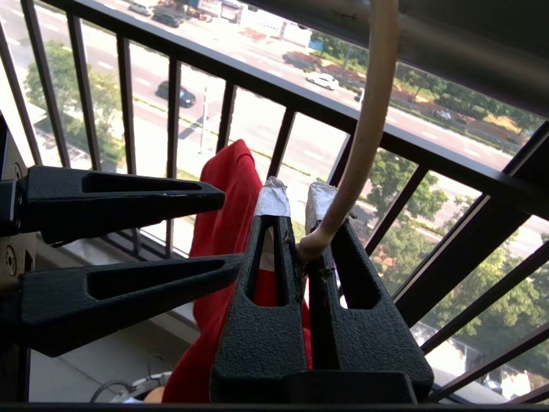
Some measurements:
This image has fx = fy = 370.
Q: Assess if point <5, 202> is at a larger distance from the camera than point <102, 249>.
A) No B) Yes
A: A
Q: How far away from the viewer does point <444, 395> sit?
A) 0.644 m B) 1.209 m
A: B
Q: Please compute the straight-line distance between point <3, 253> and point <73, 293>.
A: 0.031 m
